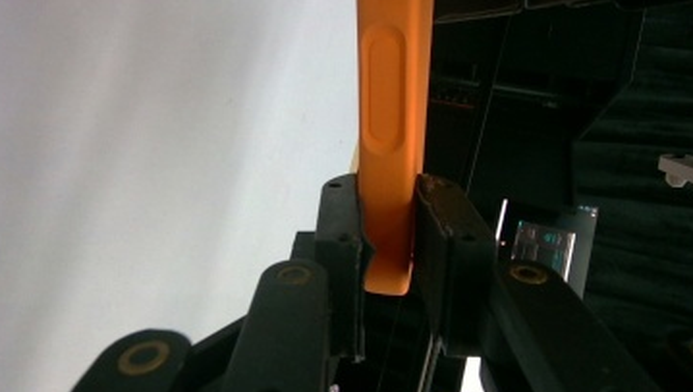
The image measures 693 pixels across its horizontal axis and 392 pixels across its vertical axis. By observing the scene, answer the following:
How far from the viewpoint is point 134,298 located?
0.644 ft

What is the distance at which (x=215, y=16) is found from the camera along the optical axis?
20.3 centimetres

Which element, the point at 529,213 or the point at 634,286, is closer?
the point at 529,213

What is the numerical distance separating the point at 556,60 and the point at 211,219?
1517 millimetres

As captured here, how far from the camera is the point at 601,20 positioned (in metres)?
1.39

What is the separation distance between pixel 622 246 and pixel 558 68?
1.01 m

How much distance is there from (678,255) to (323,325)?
7.861ft

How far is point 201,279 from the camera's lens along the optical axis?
244 millimetres

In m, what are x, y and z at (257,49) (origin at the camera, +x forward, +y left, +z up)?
(0.243, 0.052, 0.086)

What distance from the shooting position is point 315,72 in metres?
0.32

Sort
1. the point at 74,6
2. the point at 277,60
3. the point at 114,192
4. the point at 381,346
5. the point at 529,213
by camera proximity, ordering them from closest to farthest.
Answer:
the point at 74,6, the point at 114,192, the point at 277,60, the point at 529,213, the point at 381,346

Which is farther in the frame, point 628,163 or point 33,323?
point 628,163

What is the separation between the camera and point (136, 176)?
181 mm

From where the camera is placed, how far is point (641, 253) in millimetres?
1919

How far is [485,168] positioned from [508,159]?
0.401 ft

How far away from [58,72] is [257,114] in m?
0.13

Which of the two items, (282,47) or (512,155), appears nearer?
(282,47)

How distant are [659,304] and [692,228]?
37.9 centimetres

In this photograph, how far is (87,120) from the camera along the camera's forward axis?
0.15m

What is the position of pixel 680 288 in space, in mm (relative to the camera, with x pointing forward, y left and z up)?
(1876, -1514, -420)

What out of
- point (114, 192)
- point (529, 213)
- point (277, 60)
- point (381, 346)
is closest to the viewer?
point (114, 192)

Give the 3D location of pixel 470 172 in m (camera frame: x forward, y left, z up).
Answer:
(1.123, -0.333, 0.063)

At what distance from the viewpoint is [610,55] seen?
139.1 cm
